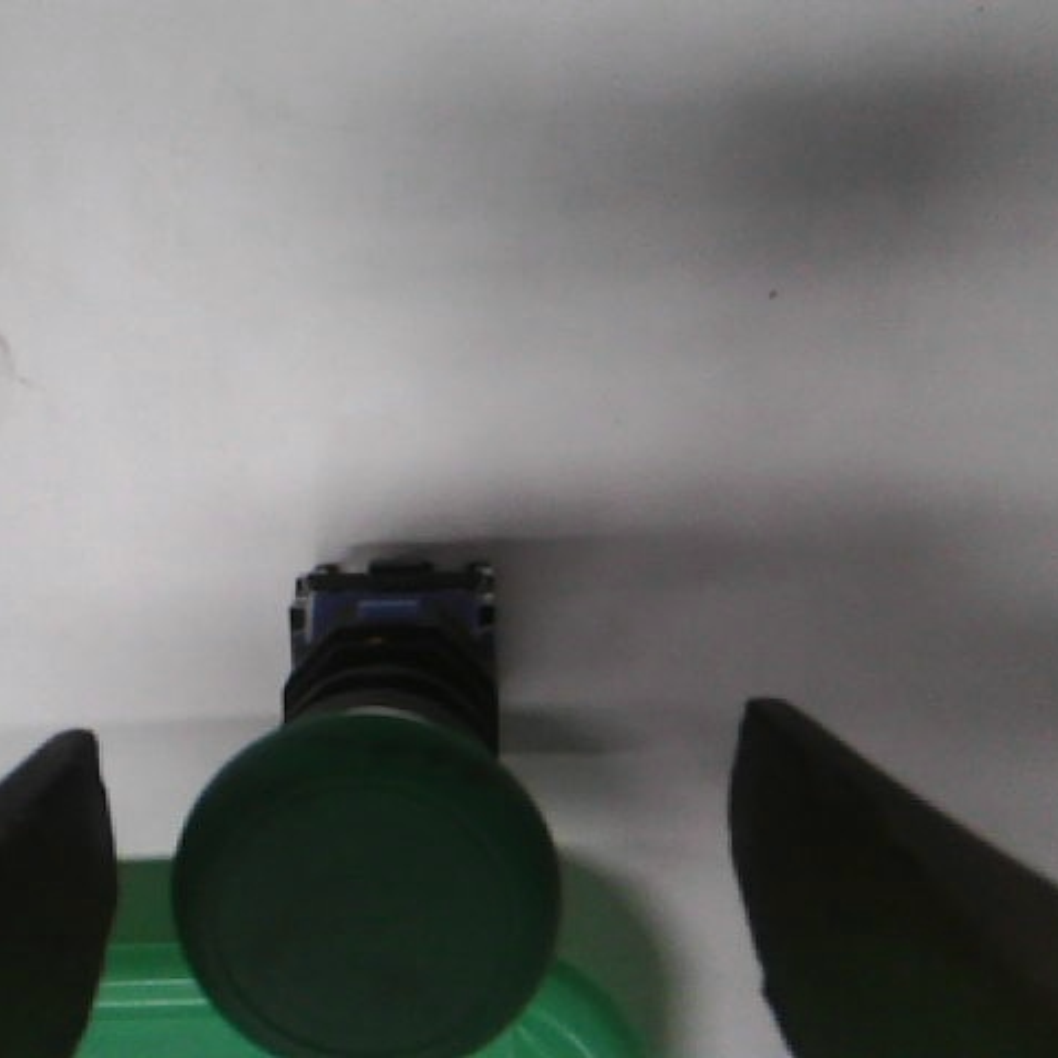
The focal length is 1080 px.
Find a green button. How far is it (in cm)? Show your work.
Position in the image: (364, 882)
Edge pixels: (175, 886), (556, 886)
Span in the image = 556 - 175 = 381 px
Physical span ~ 3.7 cm
Depth = focal length * physical span / span in the image = 1080 * 3.7 / 381 = 10.5 cm
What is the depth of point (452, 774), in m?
0.102
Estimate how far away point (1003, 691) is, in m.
0.177
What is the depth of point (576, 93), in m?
0.164
